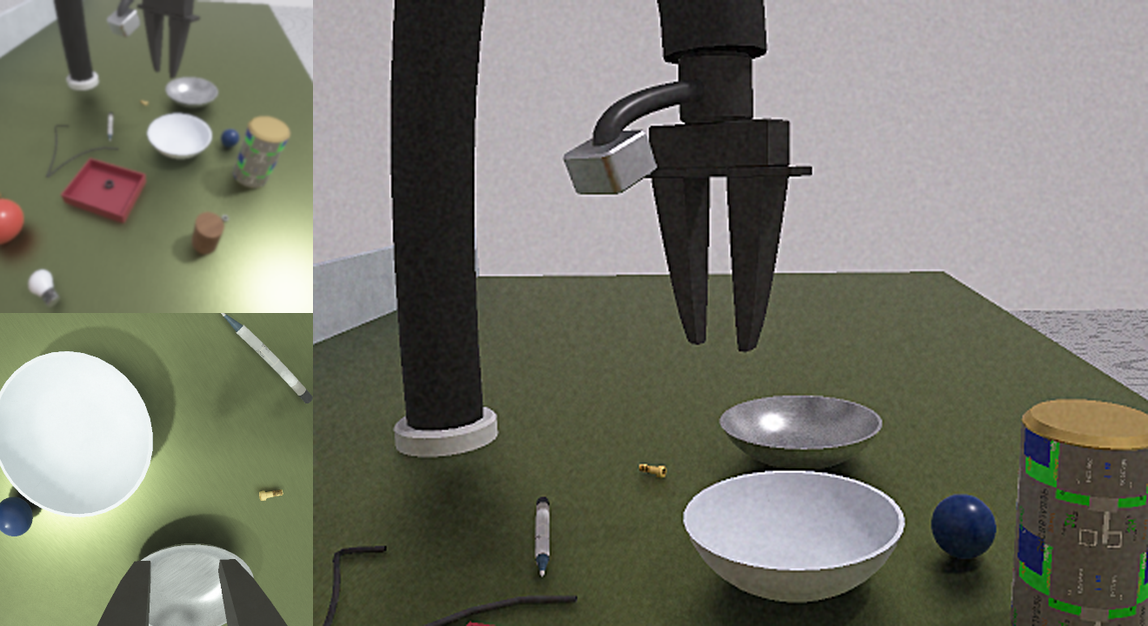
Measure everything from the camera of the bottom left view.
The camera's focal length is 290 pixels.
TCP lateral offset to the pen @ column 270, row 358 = Right: 7.4cm
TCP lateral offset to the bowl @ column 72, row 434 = Left: 9.1cm
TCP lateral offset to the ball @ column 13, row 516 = Left: 15.1cm
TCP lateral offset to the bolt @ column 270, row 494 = Right: 8.9cm
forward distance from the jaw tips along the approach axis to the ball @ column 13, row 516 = 9.0cm
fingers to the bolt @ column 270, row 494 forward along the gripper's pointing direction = 11.6cm
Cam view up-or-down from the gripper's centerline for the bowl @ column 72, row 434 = Up
